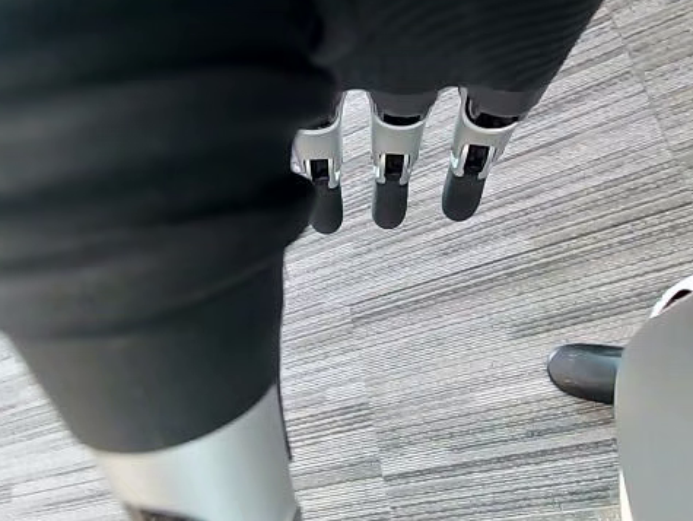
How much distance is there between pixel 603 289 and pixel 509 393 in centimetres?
17.4

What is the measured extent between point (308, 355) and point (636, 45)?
2.083 feet

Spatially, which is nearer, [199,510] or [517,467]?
[199,510]

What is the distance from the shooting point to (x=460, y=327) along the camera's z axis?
0.596 meters

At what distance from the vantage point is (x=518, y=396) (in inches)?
21.63

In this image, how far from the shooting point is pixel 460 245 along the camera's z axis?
61.8 cm

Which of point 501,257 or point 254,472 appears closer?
point 254,472

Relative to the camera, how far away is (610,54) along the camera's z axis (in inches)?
23.22

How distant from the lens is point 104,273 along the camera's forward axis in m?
0.050

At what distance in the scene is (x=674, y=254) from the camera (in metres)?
0.514

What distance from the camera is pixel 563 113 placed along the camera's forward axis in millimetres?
598

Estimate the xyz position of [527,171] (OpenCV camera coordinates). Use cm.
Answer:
(25.0, -12.3, 60.2)

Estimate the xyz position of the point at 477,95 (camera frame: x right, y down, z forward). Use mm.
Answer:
(34, -43, 115)

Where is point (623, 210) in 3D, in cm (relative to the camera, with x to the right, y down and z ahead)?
(35.0, -6.3, 54.5)

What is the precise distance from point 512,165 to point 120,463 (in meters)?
0.629

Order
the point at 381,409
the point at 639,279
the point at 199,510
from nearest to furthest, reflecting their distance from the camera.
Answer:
the point at 199,510 → the point at 639,279 → the point at 381,409

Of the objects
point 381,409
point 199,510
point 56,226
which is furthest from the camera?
point 381,409

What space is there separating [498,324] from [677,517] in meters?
0.424

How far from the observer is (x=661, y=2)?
574 mm

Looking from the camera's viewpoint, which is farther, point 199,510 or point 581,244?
point 581,244

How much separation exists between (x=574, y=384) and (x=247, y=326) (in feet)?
1.784

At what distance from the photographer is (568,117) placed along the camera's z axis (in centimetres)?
59.6
